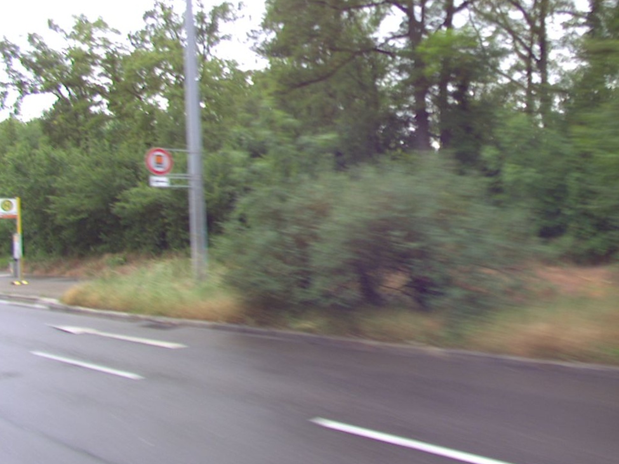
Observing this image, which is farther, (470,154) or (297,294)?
(470,154)

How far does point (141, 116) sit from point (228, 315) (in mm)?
23386

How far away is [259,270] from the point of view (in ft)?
35.8

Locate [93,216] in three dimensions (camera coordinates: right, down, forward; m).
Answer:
(-9.97, -0.70, 30.68)

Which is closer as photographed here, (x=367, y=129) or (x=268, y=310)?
(x=268, y=310)

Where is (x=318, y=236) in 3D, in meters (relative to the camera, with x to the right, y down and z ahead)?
(0.17, 0.07, 11.02)

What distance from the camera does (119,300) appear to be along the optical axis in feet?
47.9

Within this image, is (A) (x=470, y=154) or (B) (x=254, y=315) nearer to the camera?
(B) (x=254, y=315)

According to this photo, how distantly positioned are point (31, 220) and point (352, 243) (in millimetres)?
27107

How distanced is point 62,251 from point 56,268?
1.71 m

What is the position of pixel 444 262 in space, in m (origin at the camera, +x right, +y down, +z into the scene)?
(2.16, 0.47, 9.92)

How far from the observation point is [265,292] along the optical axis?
1064 cm

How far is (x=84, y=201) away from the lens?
3098 centimetres

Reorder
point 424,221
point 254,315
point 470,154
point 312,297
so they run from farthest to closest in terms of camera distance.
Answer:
1. point 470,154
2. point 254,315
3. point 312,297
4. point 424,221

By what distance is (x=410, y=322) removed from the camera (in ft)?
29.2

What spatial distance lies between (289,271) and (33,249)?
34255 millimetres

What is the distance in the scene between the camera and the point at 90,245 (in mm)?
32509

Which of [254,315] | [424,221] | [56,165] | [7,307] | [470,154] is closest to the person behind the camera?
[424,221]

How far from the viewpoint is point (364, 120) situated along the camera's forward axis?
82.9 ft

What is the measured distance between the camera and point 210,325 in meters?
11.8

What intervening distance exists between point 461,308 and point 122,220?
73.5 ft

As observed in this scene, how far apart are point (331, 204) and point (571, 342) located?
4.81 meters

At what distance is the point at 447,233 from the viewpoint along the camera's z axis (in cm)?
951
